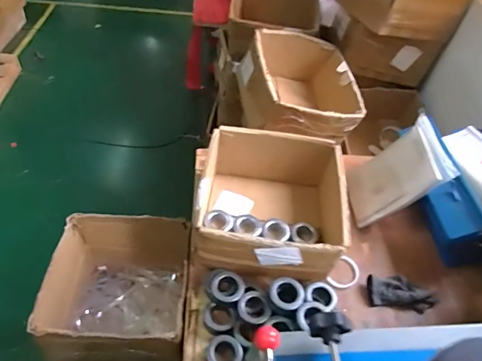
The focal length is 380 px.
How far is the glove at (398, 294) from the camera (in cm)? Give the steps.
Endpoints: (366, 288), (438, 299)
Real span ~ 16.9 cm
Apparent span = sqrt((438 - 366)**2 + (299 - 288)**2) = 73 px
Distance from the camera = focal length * real span / apparent span = 380 * 16.9 / 73 = 88.0 cm
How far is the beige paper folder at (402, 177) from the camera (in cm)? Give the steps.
Endpoints: (349, 199), (440, 143)
Real span ~ 27.5 cm
Apparent span = sqrt((440 - 349)**2 + (199 - 143)**2) = 107 px
Distance from the camera = focal length * real span / apparent span = 380 * 27.5 / 107 = 97.7 cm
